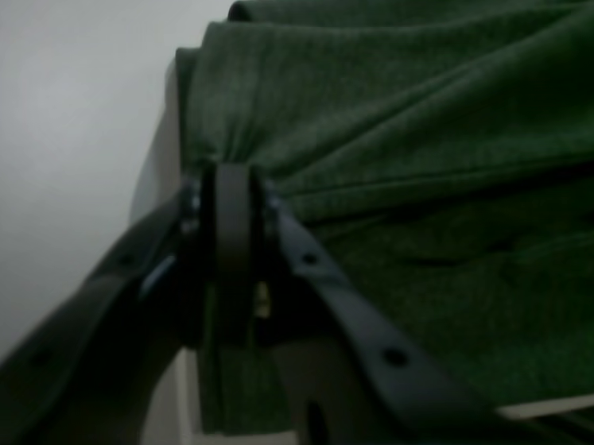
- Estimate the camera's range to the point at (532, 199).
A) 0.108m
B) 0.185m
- B
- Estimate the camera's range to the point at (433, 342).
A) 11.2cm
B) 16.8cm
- B
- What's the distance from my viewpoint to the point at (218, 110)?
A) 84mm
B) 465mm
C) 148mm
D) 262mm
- C
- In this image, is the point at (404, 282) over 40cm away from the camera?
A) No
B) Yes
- A
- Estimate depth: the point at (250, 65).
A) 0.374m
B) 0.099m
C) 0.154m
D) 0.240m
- C
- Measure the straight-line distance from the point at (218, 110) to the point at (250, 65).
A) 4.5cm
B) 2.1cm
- B
